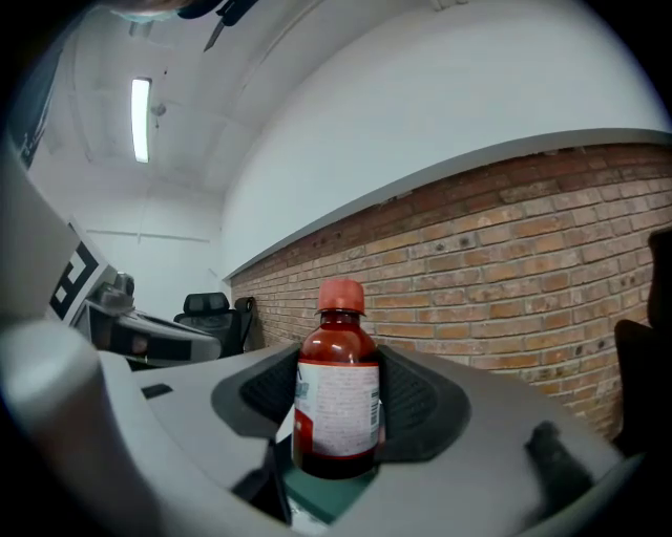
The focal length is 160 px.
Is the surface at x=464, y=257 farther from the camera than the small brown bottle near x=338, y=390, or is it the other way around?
The surface at x=464, y=257
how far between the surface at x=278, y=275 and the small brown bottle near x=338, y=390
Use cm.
125.0 centimetres
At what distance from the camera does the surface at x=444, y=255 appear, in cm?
48.5 centimetres
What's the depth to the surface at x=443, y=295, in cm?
48.3 centimetres
